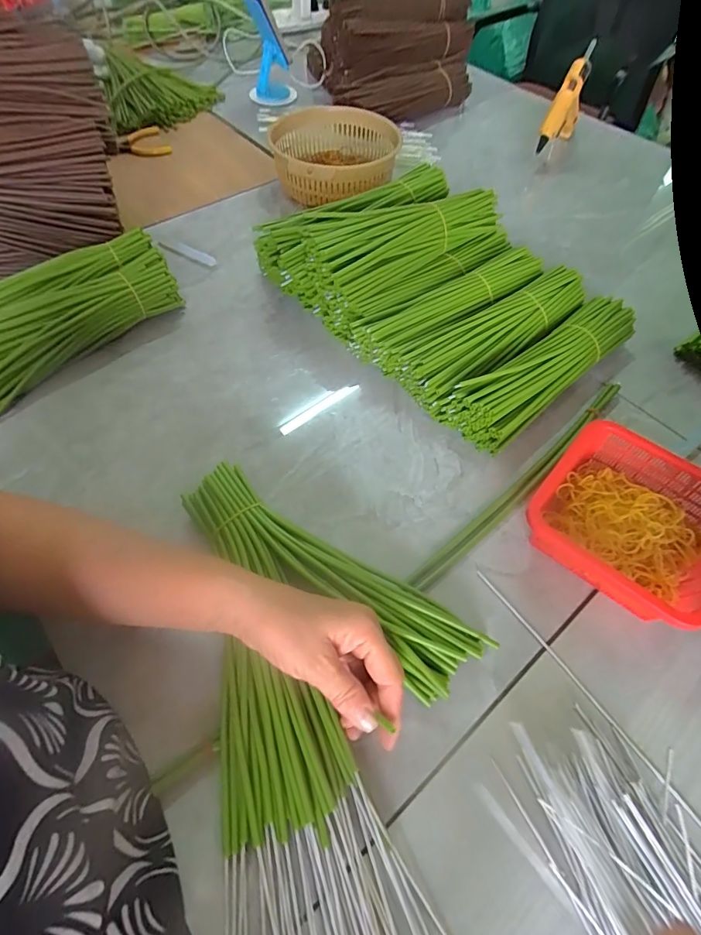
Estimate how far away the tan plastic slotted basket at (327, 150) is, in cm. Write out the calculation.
Edges: (268, 144), (401, 144)
True span ≈ 22.1 cm
Span in pixels = 401 - 268 = 133 px
Focal length ≈ 450 px
Distance = focal length · true span / span in pixels = 450 · 22.1 / 133 = 74.8 cm
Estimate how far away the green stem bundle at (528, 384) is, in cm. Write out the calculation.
Edges: (462, 436), (620, 300)
True span ≈ 23.6 cm
Span in pixels = √((620 - 462)² + (436 - 300)²) = 208 px
Distance = focal length · true span / span in pixels = 450 · 23.6 / 208 = 51.1 cm
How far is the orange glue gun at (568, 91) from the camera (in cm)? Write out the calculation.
Edges: (592, 39), (541, 151)
True span ≈ 22.2 cm
Span in pixels = √((592 - 541)² + (151 - 39)²) = 123 px
Distance = focal length · true span / span in pixels = 450 · 22.2 / 123 = 81.2 cm
